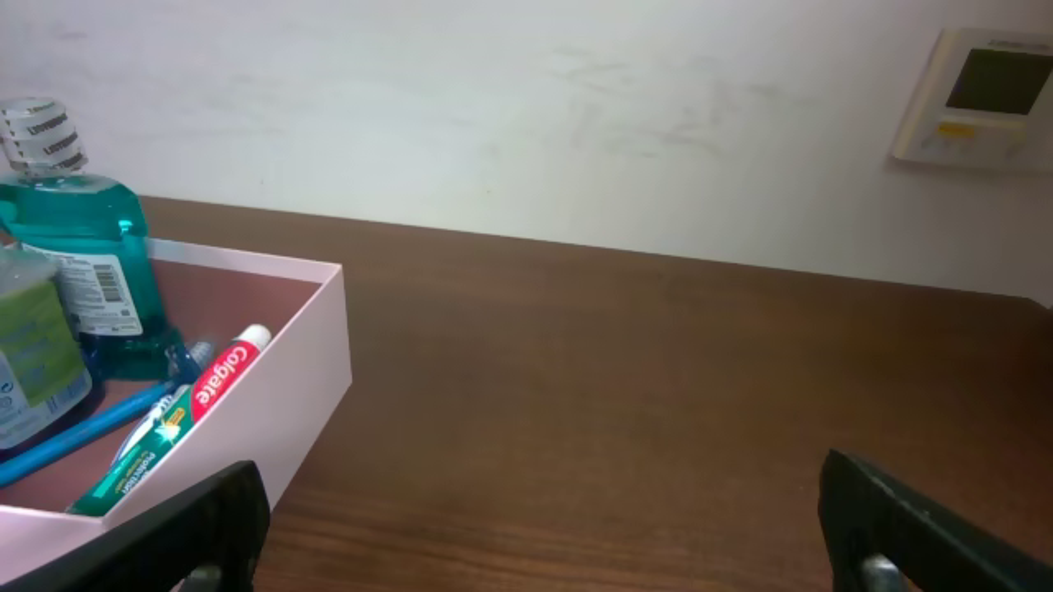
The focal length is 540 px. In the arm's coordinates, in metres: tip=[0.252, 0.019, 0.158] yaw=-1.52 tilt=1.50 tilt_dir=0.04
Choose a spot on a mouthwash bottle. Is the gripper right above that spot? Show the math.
Mouthwash bottle: at (71, 212)
Going straight down, the gripper lands: below the image
Offset right in the image ≈ -0.245 m
Offset up in the image ≈ 0.209 m
Image right, in the arm's axes = (cos(yaw), sin(yaw)) = (cos(-1.52), sin(-1.52)) = (0.051, -0.999)
Image up, in the arm's axes = (-sin(yaw), cos(yaw)) = (0.999, 0.051)
Move = offset right * image right + offset up * image up = -0.245 * (0.051, -0.999) + 0.209 * (0.999, 0.051) = (0.196, 0.255) m
New position = tip + move = (0.252, 0.019) + (0.196, 0.255) = (0.448, 0.274) m
Length of the move = sqrt(0.196^2 + 0.255^2) = 0.322 m
Lined up (within 0.02 m)? 0.322 >= 0.02, so no
